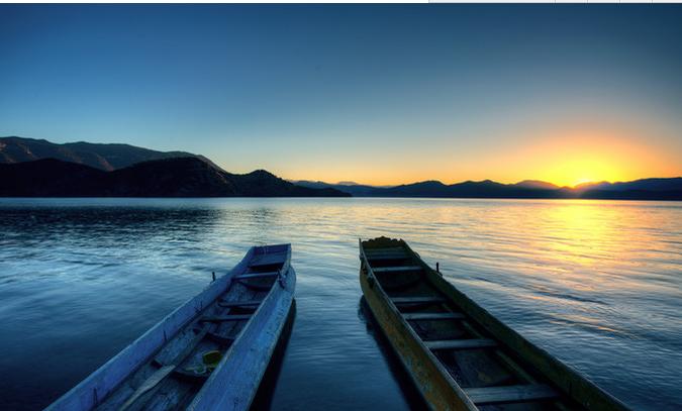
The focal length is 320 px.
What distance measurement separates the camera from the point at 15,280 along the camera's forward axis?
16641 mm

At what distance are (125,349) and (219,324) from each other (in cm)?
331

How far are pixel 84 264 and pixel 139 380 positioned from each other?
1941 centimetres

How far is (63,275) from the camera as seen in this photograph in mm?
17625

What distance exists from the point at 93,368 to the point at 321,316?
6875 millimetres

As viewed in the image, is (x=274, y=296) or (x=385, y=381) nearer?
(x=385, y=381)

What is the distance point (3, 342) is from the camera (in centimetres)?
960

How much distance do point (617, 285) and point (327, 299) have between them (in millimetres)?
15216

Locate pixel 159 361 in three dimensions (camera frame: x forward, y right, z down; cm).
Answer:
(644, -369, 315)

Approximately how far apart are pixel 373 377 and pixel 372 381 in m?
0.18

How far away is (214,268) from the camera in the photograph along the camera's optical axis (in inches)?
800

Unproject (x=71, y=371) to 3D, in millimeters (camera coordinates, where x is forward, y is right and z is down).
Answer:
(8039, -6826, 4193)

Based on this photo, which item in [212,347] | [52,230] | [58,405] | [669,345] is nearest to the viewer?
[58,405]

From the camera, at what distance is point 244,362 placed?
617 cm

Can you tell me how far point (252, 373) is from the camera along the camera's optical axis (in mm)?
6203

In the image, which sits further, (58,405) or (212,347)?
(212,347)

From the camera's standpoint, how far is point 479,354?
7.16 metres

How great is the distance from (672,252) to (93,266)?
141 feet

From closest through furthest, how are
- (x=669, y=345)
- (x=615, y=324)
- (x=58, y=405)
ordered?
(x=58, y=405)
(x=669, y=345)
(x=615, y=324)

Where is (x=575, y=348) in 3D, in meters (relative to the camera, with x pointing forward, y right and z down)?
(9.48, 6.99, 4.28)

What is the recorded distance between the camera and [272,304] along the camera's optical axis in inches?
368

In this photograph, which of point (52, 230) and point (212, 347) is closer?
point (212, 347)

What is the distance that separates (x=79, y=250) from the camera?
24781 millimetres
